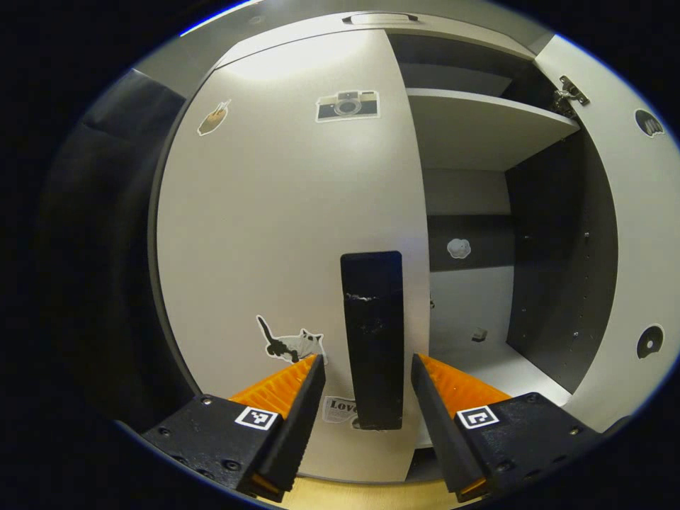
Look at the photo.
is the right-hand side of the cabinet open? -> Yes, the right side is open and you can see inside.
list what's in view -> A cabinet with doors and an inner shelf, several stickers, a black strip on the door, and two gripper fingers with square markers.
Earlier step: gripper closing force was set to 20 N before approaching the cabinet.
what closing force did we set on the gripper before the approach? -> It was set to 20 N.
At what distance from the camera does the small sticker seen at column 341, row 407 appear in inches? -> 6.0 in, roughly.
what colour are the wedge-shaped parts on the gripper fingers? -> They're orange.
